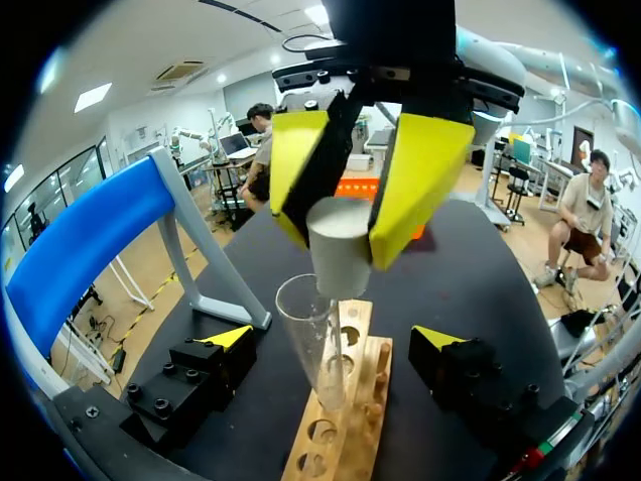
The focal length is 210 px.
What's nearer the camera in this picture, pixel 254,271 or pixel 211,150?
pixel 254,271
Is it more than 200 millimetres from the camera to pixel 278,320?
yes
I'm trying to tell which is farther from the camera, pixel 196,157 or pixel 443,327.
pixel 196,157
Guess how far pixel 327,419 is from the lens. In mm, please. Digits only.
161
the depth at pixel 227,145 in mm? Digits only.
1902
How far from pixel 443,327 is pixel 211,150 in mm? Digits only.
2902
